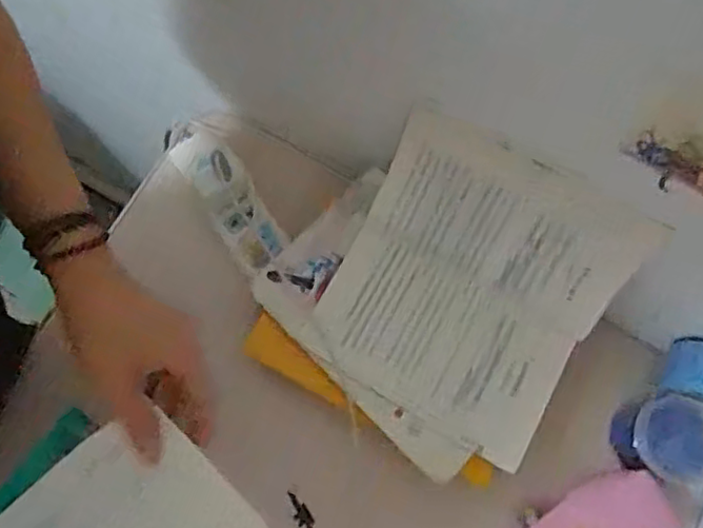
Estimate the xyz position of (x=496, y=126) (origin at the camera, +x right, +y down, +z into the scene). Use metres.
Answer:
(0.103, -0.098, 0.464)

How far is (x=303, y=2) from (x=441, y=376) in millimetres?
317

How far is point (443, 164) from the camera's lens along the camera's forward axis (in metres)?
0.522

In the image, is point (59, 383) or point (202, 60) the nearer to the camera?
point (59, 383)

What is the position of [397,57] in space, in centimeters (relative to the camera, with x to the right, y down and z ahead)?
(3.2, -14.6, 45.3)

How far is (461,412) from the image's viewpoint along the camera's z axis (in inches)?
21.69

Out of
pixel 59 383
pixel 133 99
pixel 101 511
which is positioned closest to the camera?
pixel 101 511

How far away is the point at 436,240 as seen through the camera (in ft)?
1.801

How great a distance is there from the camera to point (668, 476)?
562mm

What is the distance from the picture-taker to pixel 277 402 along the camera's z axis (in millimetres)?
575

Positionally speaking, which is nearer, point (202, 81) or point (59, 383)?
point (59, 383)

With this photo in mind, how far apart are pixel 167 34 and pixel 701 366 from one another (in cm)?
53.5

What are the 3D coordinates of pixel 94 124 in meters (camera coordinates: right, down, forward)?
(-0.300, -0.162, 0.731)

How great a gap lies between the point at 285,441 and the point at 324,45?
0.335 metres

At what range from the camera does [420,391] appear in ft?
1.819

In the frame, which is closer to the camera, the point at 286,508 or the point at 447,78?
the point at 447,78

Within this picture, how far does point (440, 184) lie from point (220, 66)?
0.231 m

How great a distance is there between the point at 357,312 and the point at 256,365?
9.8 cm

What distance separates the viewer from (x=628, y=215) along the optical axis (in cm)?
47.5

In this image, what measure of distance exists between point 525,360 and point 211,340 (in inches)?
10.38

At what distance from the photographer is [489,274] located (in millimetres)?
550

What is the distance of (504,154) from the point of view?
48.2cm

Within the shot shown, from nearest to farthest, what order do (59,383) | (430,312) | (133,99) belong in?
(59,383)
(430,312)
(133,99)
